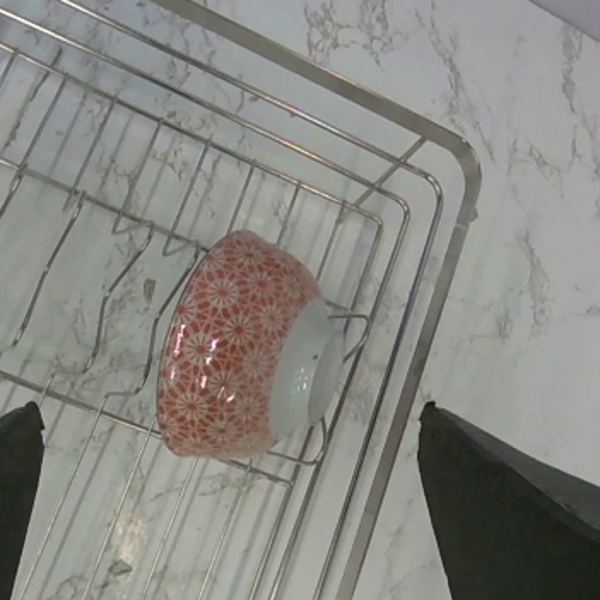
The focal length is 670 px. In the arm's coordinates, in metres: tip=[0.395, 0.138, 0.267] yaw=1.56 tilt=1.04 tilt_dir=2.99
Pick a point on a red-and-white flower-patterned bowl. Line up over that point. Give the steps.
Red-and-white flower-patterned bowl: at (252, 349)
Where the gripper would land: (135, 437)
Gap right in the picture: about 0.038 m
Gap up in the picture: about 0.035 m
Picture right, in the arm's axes = (cos(yaw), sin(yaw)) = (cos(1.56), sin(1.56)) = (0.011, 1.000)
Picture up, in the arm's axes = (-sin(yaw), cos(yaw)) = (-1.000, 0.011)
Move = gap right * picture right + gap up * picture up = 0.038 * (0.011, 1.000) + 0.035 * (-1.000, 0.011) = (-0.035, 0.038) m
Target = tip + move = (0.395, 0.138) + (-0.035, 0.038) = (0.360, 0.176) m
Distance to move = sqrt((-0.035)^2 + 0.038^2) = 0.052 m
Lined up before moving (within 0.02 m)? 0.052 >= 0.02, so no
